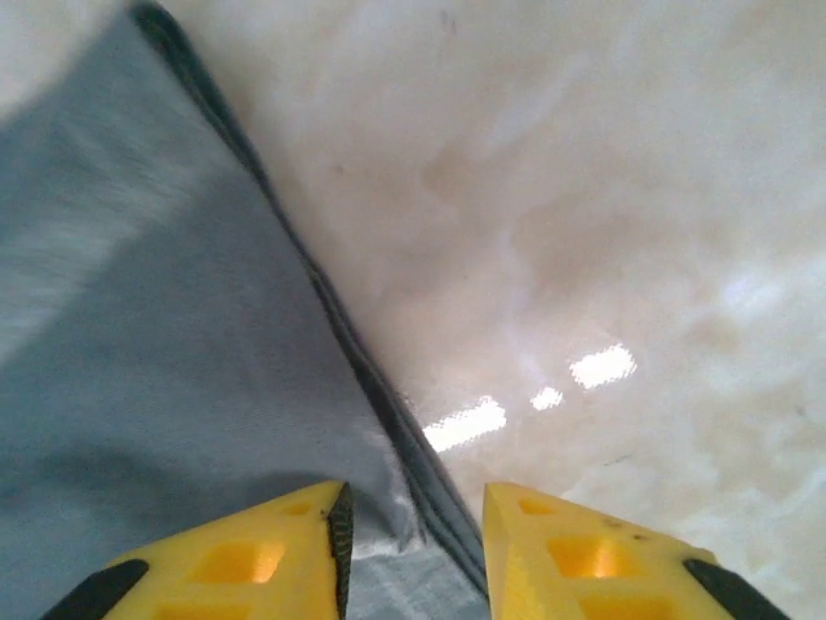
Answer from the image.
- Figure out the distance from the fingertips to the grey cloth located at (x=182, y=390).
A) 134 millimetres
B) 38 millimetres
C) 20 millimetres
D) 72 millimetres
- D
